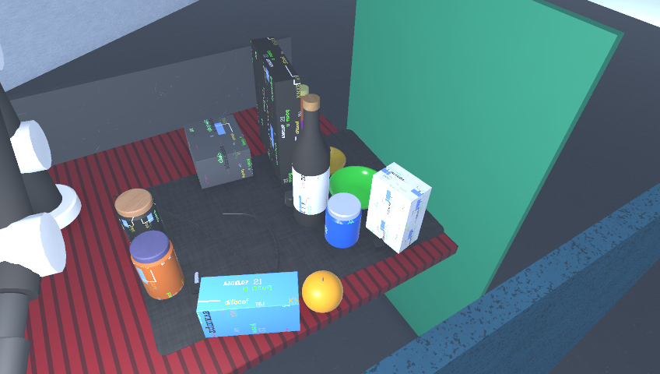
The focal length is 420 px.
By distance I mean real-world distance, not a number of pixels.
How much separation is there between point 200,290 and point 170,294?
0.11m

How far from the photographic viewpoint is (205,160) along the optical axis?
3.076 ft

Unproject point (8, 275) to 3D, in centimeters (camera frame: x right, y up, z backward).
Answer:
(-45.0, -12.4, -58.5)

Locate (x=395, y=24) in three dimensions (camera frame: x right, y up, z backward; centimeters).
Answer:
(17.5, 43.3, -111.5)

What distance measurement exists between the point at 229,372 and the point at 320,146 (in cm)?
41.8

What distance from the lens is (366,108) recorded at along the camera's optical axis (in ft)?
4.52

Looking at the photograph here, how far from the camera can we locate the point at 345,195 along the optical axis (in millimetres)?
846

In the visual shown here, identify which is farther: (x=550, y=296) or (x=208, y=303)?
(x=208, y=303)

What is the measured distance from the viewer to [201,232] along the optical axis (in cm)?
89.3

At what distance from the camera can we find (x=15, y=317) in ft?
1.89

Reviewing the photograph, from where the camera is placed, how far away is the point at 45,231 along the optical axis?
628 millimetres

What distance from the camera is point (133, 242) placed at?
71.1 cm

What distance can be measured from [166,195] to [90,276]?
0.775ft

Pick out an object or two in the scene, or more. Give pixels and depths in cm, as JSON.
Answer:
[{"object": "box", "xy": [397, 206], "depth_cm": 80.1}, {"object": "jar", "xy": [156, 264], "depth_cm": 70.3}]

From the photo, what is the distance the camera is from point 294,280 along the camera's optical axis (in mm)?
710

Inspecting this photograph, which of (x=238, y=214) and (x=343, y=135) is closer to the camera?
(x=238, y=214)

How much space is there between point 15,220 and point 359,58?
3.286 ft
